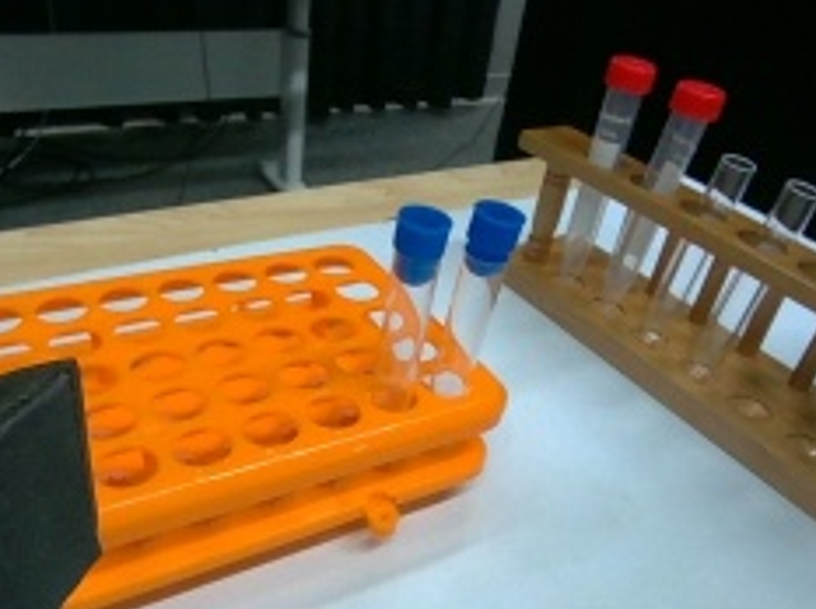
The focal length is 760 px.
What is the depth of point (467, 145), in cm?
239.3
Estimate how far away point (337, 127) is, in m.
2.395
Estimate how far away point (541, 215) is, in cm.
41.6
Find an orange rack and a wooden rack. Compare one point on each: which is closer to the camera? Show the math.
Orange rack: pixel (253, 456), depth ≈ 23.0 cm
Wooden rack: pixel (761, 407), depth ≈ 34.5 cm
Comparison: 23.0 < 34.5
Answer: orange rack
